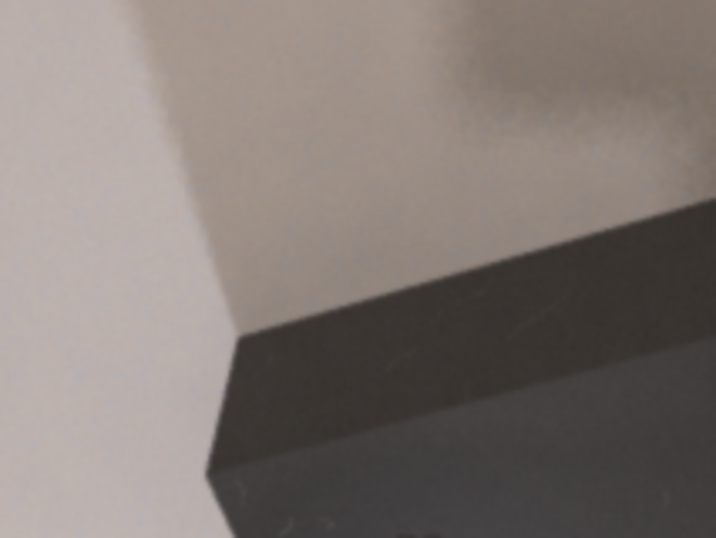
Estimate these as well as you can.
the spot at (324, 280) farther than the spot at (606, 408) by - 3.7 cm
measured distance the spot at (351, 317) to the spot at (489, 99) - 4.3 cm
distance the spot at (159, 163) to the spot at (512, 169) - 5.8 cm
the spot at (351, 317) z distance from camera - 14.9 cm
the spot at (324, 280) ↔ the spot at (606, 408) distance - 5.6 cm
the spot at (489, 99) distance to camera - 14.1 cm
depth of the spot at (159, 163) - 14.4 cm
